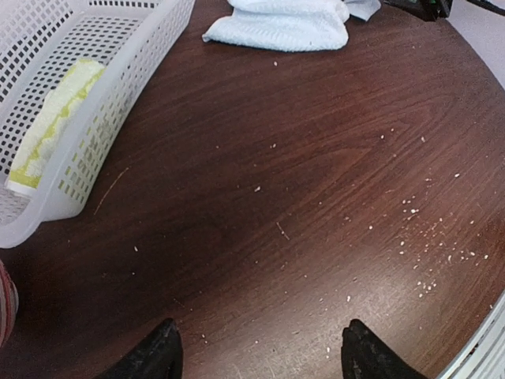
The basket at 107,33 is where the towel at 282,25 has to end up. Which way does it move, left or right?
1: right 2: left
2

Quick one: down or up in the image to get the gripper clear of the towel at 282,25?
1: down 2: up
1

